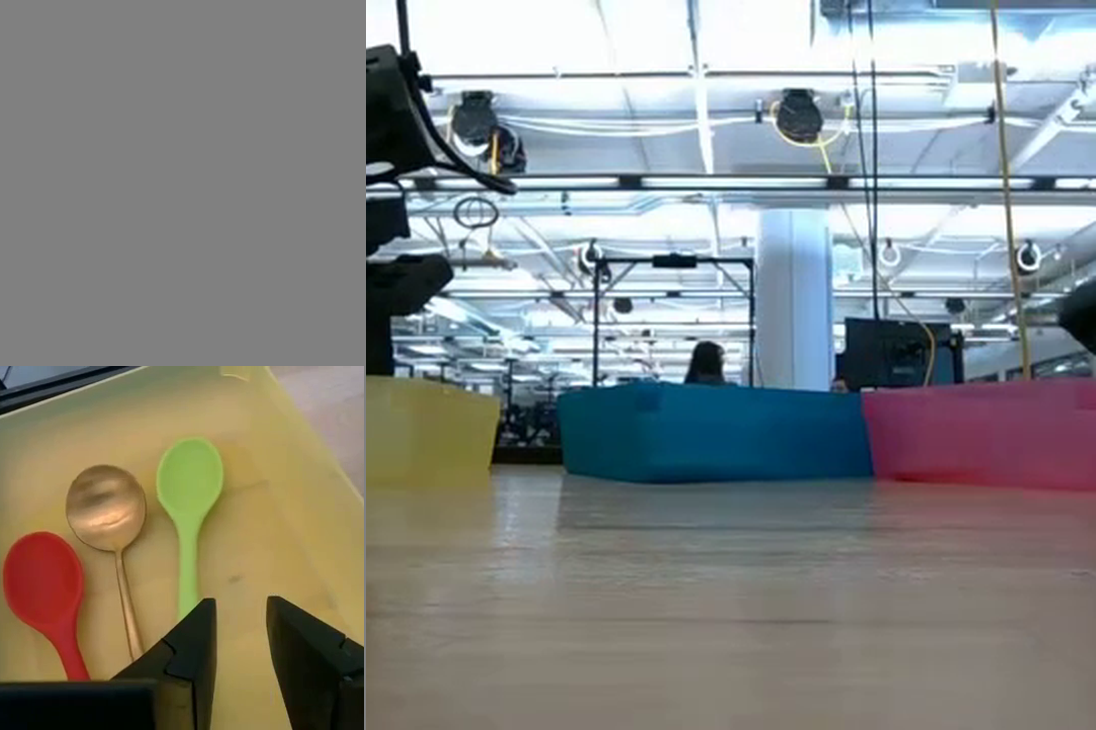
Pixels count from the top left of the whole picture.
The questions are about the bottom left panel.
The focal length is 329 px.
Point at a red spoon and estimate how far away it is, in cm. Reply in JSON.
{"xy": [46, 590], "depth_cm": 17.5}
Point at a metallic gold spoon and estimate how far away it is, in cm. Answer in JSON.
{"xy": [109, 518], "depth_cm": 19.5}
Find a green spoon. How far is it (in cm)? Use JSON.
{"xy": [187, 491], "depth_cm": 19.1}
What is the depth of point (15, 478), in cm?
21.0
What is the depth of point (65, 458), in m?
0.215
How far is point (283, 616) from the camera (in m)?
0.088
